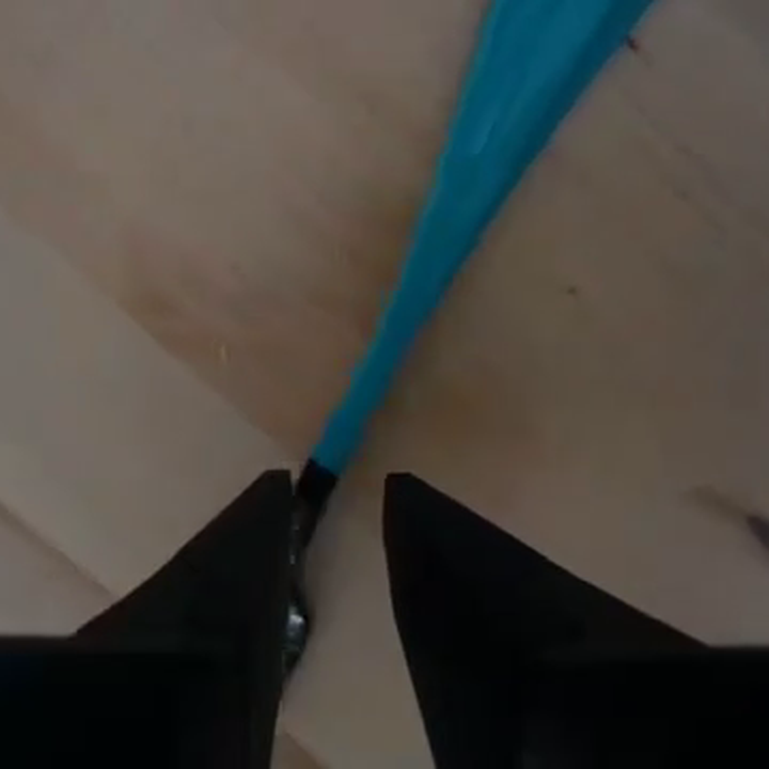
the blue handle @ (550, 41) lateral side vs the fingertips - Right
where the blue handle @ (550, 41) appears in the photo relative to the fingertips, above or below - Above
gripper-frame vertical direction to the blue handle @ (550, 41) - Up
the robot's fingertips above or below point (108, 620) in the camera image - Above
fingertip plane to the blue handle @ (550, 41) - 2.1 centimetres
